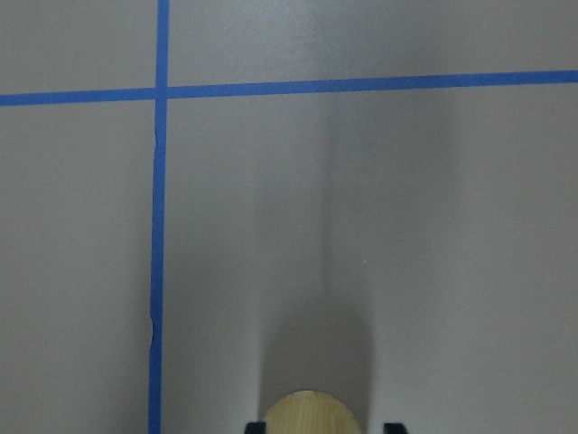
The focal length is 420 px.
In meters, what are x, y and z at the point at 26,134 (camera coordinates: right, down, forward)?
(-0.225, -0.069, 0.356)

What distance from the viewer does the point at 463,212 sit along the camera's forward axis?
32.3 cm

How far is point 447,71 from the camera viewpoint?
0.333m

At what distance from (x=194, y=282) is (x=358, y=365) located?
14.3 centimetres

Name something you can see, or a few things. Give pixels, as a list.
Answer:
- tan cup (312, 414)

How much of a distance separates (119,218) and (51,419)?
0.559 feet

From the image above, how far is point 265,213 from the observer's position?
1.097ft

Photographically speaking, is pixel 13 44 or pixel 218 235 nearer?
pixel 218 235

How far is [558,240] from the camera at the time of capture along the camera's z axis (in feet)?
1.035

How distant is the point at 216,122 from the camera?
344mm

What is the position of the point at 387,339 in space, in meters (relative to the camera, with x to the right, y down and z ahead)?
(0.075, 0.095, 0.319)

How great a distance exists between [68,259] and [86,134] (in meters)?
0.105

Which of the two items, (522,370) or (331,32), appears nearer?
(522,370)

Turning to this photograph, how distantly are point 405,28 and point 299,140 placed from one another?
125 mm

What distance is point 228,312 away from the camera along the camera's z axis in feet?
1.083

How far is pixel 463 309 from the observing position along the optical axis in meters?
0.317

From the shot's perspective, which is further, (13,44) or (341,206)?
(13,44)

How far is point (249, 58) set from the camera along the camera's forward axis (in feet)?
1.135
